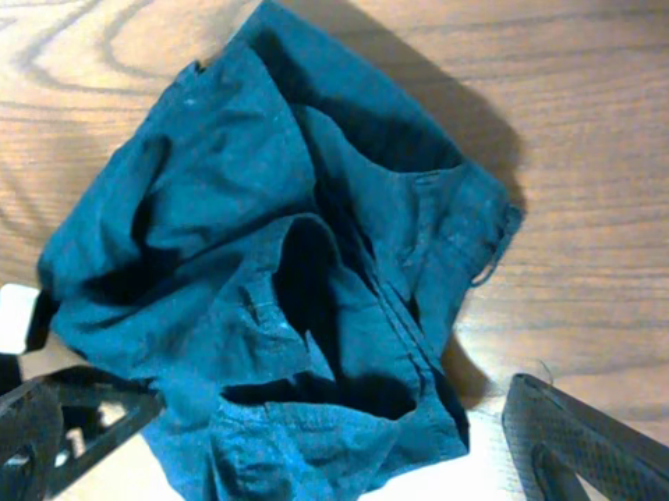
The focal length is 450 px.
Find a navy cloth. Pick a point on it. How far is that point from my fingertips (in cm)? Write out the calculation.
Where the fingertips would meet: at (277, 414), depth: about 9.5 cm
Navy cloth: at (272, 245), depth: about 24.1 cm
Ahead = object depth - fingertip depth = 24.1 - 9.5 = 14.6 cm
Right of the fingertips: about -0.3 cm
Down from the fingertips: about -3.6 cm
Straight-line distance = sqrt(ahead^2 + right^2 + down^2) = sqrt(14.6^2 + (-0.3)^2 + (-3.6)^2) = 15.0 cm
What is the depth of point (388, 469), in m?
0.258
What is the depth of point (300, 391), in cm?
25.9
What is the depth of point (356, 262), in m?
0.256
